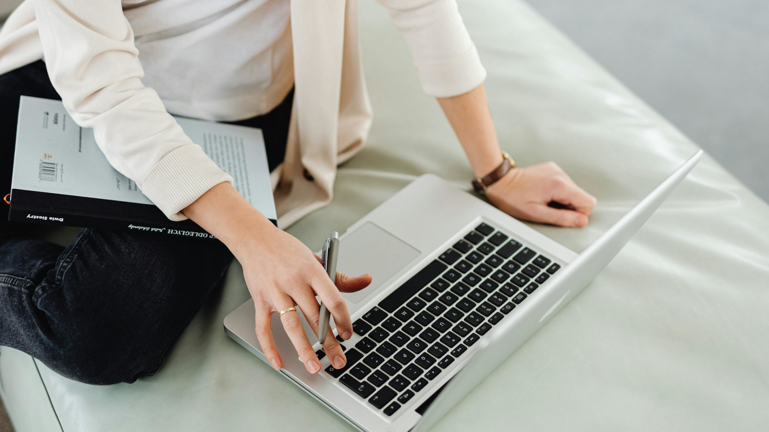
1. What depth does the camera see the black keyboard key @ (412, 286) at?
The depth is 80.3cm.
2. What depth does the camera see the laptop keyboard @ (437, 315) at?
The depth is 77.7cm.
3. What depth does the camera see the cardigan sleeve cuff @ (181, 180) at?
The depth is 75.2cm.
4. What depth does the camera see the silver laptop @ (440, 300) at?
The depth is 79.1cm.
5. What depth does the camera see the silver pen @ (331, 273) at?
The depth is 71.4cm.
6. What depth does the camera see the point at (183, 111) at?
The depth is 91.7cm.
